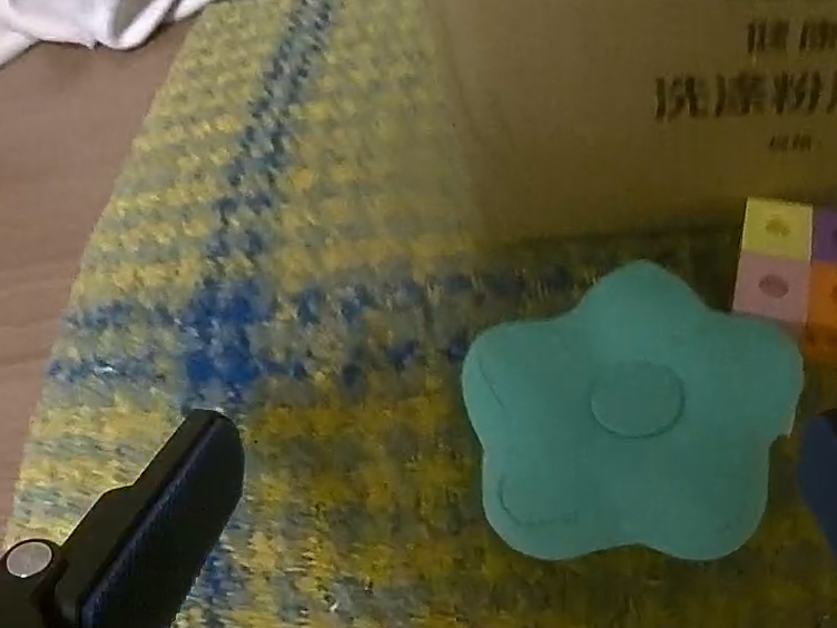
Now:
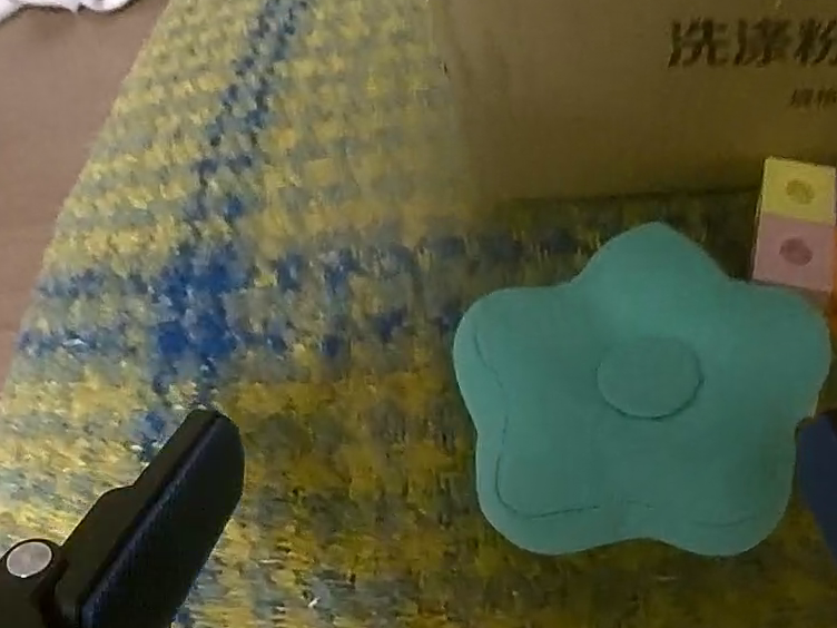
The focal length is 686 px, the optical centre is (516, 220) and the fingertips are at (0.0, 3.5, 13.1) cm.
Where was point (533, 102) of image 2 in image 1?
[534, 152]
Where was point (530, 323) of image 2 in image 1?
[531, 352]
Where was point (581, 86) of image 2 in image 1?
[576, 137]
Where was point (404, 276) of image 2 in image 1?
[415, 310]
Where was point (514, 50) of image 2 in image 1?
[515, 108]
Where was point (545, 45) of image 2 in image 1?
[544, 102]
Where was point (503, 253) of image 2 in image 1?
[506, 288]
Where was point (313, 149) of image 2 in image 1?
[328, 189]
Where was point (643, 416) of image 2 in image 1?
[632, 435]
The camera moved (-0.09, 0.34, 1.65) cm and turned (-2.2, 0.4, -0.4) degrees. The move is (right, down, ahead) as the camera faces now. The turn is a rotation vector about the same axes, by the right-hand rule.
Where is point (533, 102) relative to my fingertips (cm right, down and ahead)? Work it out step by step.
Same point in image 1: (534, 152)
Lens distortion: small
Corrected for the turn = (534, 152) rotated by (2.2, -0.4, 0.4) degrees = (530, 125)
Parallax in y = 125 − 102 = 23 px
Pixels from centre = 125 − 220 = -95 px
Depth = (focal length × move down − pixels from centre × move ahead) / parallax = (686 × 0.34 − (-95) × 1.65) / 23 = (233.24 − (-156.75)) / 23 = 389.99 / 23 = 17.0 cm
Right of the camera = (x − centre x) × depth / focal length = (533 − 516) × 17.0 / 686 = 0.4 cm
Down from the camera = (y − centre y) × depth / focal length = (102 − 220) × 17.0 / 686 = -2.9 cm
From the fingertips = (right, down, depth) − fingertips = (0.4, -2.9, 17.0) − (0.0, 3.5, 13.1) = (0.4, -6.4, 3.9) cm
Between the fingers? no
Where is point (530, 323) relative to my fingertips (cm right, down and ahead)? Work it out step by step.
Same point in image 1: (531, 352)
Lens distortion: small
Corrected for the turn = (531, 352) rotated by (2.2, -0.4, 0.4) degrees = (525, 325)
Parallax in x = 525 − 530 = -5 px, too small to triangulate
Depth ≈ 14.2 cm
Right of the camera = (x − centre x) × depth / focal length = (530 − 516) × 14.2 / 686 = 0.3 cm
Down from the camera = (y − centre y) × depth / focal length = (323 − 220) × 14.2 / 686 = 2.1 cm
From the fingertips = (right, down, depth) − fingertips = (0.3, 2.1, 14.2) − (0.0, 3.5, 13.1) = (0.3, -1.4, 1.1) cm
Between the fingers? maybe
